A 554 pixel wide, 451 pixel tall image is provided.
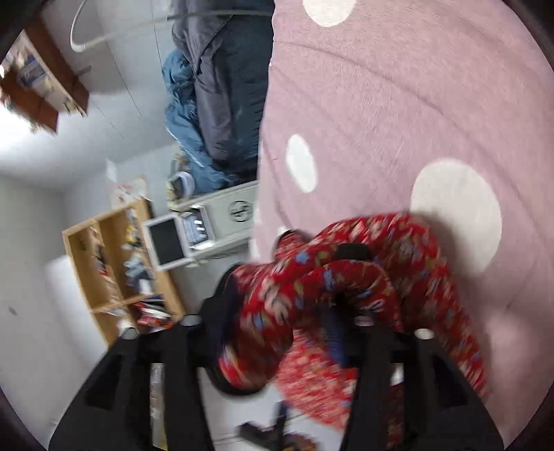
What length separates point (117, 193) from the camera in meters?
1.708

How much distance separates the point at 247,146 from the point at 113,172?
1.683 meters

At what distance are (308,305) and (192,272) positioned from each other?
1.668 meters

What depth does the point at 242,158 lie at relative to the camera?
122.1cm

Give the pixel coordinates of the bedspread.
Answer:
(398, 103)

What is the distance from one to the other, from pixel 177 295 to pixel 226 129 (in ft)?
4.040

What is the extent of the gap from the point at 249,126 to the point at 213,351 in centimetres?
92.2

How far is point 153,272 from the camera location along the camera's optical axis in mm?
1317

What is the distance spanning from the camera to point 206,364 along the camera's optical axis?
63 millimetres

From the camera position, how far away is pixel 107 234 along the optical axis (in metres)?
1.214

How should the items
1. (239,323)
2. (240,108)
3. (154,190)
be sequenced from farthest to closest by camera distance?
(154,190), (240,108), (239,323)

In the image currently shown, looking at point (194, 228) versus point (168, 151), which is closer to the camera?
point (194, 228)

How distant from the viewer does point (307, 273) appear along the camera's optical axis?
0.290ft

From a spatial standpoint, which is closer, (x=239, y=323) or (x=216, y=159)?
(x=239, y=323)

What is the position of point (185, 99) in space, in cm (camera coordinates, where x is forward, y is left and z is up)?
(106.2, 54.7, 76.2)

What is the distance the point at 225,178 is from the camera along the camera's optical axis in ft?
4.089

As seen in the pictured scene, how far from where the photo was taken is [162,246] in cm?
126.0

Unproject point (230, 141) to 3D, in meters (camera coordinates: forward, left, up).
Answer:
(0.961, 0.214, 0.403)
